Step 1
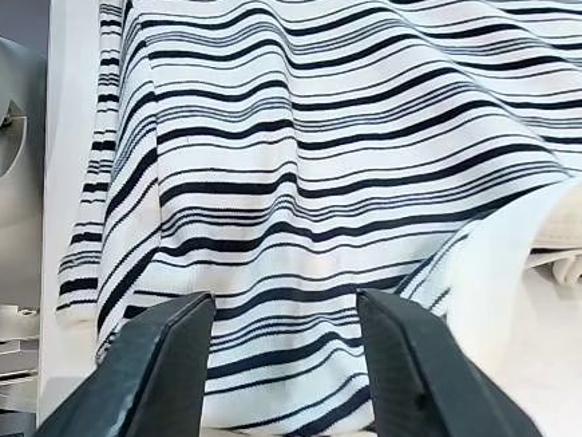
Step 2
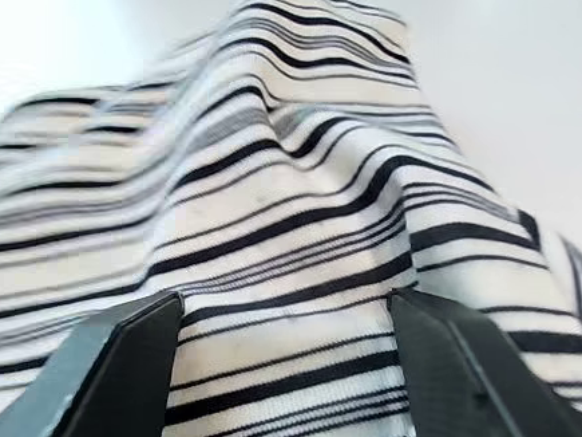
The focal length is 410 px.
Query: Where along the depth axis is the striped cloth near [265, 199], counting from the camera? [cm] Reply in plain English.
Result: The camera sees the striped cloth near [265, 199] at a depth of 12 centimetres.
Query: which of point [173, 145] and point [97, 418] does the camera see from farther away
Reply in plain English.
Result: Of point [173, 145] and point [97, 418], the one farther from the camera is point [173, 145].
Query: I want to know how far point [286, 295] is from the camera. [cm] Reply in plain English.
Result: The estimated depth of point [286, 295] from the camera is 11 centimetres.
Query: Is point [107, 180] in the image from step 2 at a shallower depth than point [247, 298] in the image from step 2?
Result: No.
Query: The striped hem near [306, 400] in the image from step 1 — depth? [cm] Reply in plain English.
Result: The camera is separated from the striped hem near [306, 400] in the image from step 1 by 12 centimetres.
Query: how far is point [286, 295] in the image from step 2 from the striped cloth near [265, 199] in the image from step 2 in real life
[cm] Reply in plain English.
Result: Measured in 3D, the distance from the striped cloth near [265, 199] in the image from step 2 to point [286, 295] in the image from step 2 is 3 centimetres.
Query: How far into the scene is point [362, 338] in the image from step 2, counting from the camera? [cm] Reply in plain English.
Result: Seen from the camera, point [362, 338] in the image from step 2 lies at a depth of 10 centimetres.
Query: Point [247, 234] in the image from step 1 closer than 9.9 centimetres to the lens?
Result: No.
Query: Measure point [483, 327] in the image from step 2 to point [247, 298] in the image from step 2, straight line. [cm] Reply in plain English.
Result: The distance separating point [483, 327] in the image from step 2 and point [247, 298] in the image from step 2 is roughly 6 centimetres.
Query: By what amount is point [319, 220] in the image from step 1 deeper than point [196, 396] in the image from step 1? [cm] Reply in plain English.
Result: Along the optical axis, point [319, 220] in the image from step 1 is offset behind point [196, 396] in the image from step 1 by 7 centimetres.
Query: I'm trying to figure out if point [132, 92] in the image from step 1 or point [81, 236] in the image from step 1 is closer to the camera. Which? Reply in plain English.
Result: Of the two, point [132, 92] in the image from step 1 and point [81, 236] in the image from step 1, the one nearest the camera is point [81, 236] in the image from step 1.
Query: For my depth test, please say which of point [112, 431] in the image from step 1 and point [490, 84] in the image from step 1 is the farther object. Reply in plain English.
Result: Of the pair point [112, 431] in the image from step 1 and point [490, 84] in the image from step 1, the one farther out is point [490, 84] in the image from step 1.
